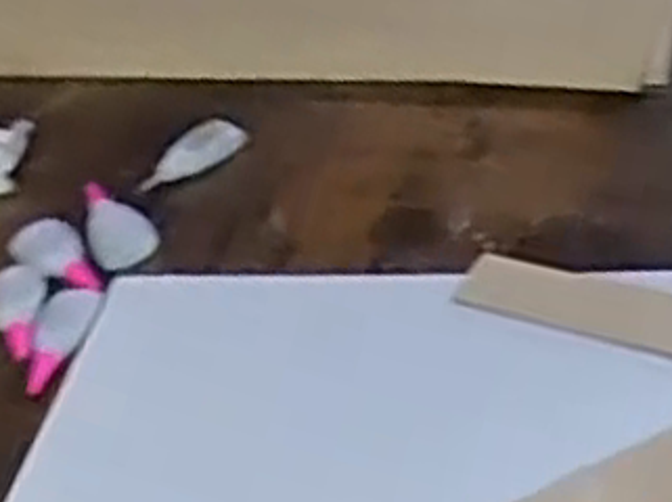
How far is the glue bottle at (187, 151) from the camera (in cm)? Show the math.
Opposite edges: (139, 189), (248, 134)
Actual size ≈ 9.8 cm
Apparent size = √((248 − 139)² + (189 − 134)²) = 122 px
Focal length ≈ 1390 px
Distance = focal length × actual size / apparent size = 1390 × 9.8 / 122 = 111.7 cm
